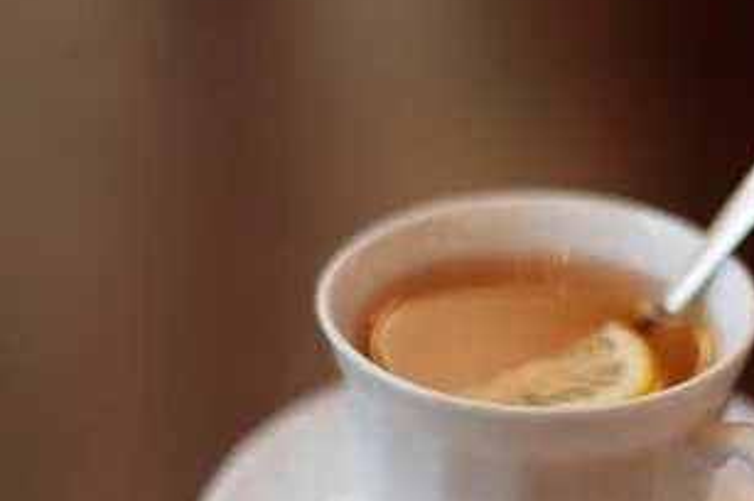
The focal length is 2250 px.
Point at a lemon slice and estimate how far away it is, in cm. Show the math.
Position in the image: (580, 374)
Opposite edges: (470, 396), (654, 357)
Apparent size = sqrt((654 - 470)**2 + (396 - 357)**2) = 188 px
Physical size ~ 4.0 cm
Depth = focal length * physical size / apparent size = 2250 * 4.0 / 188 = 47.9 cm
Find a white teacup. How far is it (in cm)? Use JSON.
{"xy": [553, 462], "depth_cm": 43.4}
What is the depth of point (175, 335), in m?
0.577
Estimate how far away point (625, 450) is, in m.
0.436
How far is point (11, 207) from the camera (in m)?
0.641
